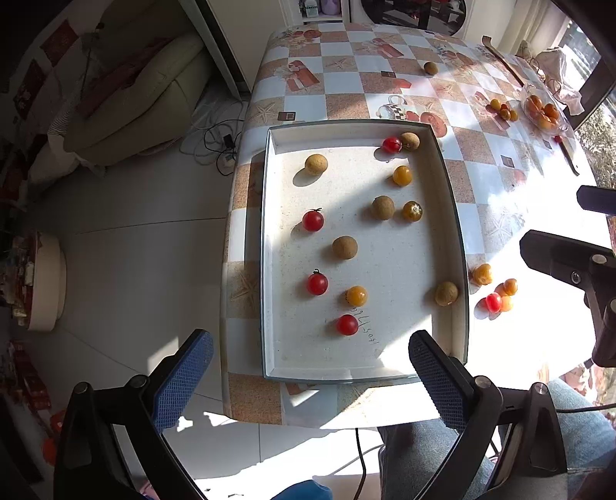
breadth of the brown fruit at (x=345, y=245):
26 mm.
distance from camera to the brown fruit at (x=345, y=245):
236 mm.
distance between the red cherry tomato at (x=313, y=221) and the white tray at (x=400, y=261):
105 mm.
